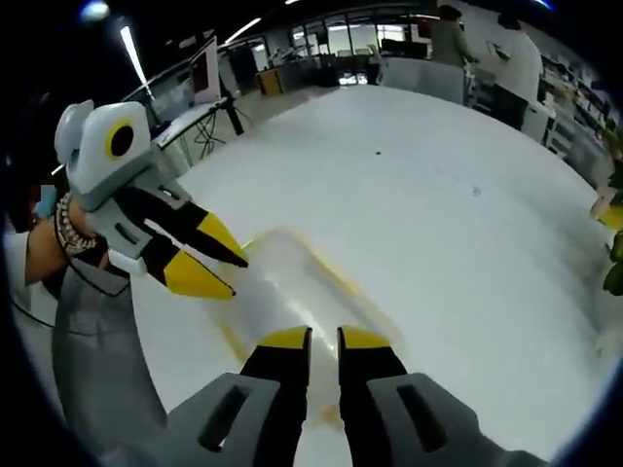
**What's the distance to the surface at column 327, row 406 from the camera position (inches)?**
Around 6.2 in.

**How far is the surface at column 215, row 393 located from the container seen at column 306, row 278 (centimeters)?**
Looks like 20.9 cm.

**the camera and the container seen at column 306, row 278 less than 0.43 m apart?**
yes

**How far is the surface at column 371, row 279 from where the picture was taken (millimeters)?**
The camera is 236 mm from the surface at column 371, row 279.

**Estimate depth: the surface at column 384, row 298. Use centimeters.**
Maybe 21.9 cm.

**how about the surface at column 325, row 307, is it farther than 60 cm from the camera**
no

